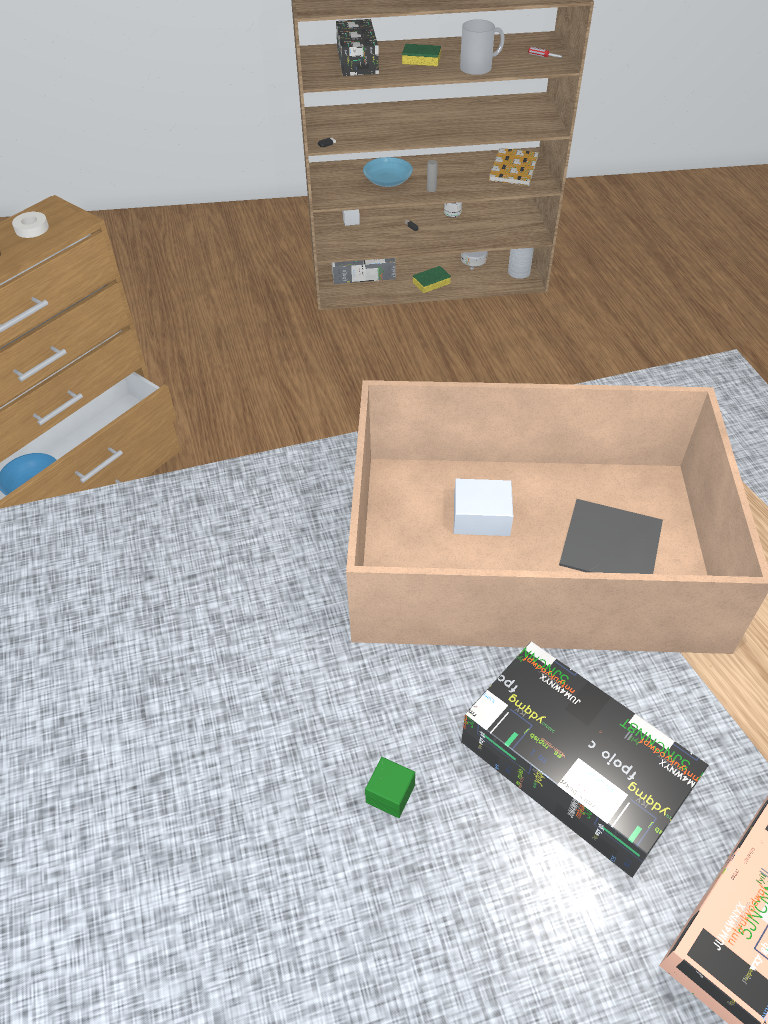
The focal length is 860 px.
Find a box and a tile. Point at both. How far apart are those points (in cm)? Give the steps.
Box: pixel (483, 507), depth ≈ 93.1 cm
Tile: pixel (610, 540), depth ≈ 94.1 cm
Gap in the image plane ≈ 14.4 cm
Depth gap = 94.1 - 93.1 = 1.0 cm
Total distance = √(gap in the image plane² + depth gap²) = √(14.4² + 1.0²) = 14.4 cm
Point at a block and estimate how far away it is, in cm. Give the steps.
Position in the image: (390, 787)
Edges: (380, 808), (400, 765)
Size in the image = √((400 - 380)² + (808 - 765)²) = 47 px
True size ≈ 4.1 cm
Depth = focal length · true size / size in the image = 860 · 4.1 / 47 = 75.0 cm
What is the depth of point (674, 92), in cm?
294.0
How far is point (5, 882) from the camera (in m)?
0.72
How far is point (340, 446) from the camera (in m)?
1.05
